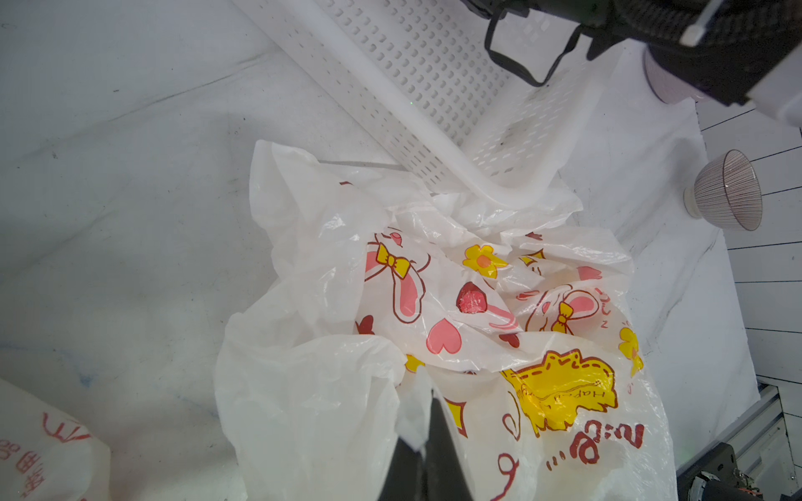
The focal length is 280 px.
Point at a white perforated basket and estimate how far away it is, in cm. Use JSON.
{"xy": [483, 132], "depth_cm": 29.4}
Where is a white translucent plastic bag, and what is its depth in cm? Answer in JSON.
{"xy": [516, 289], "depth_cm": 25.7}
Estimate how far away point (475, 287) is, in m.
0.22
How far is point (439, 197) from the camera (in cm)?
25.3
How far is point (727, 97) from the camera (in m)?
0.14
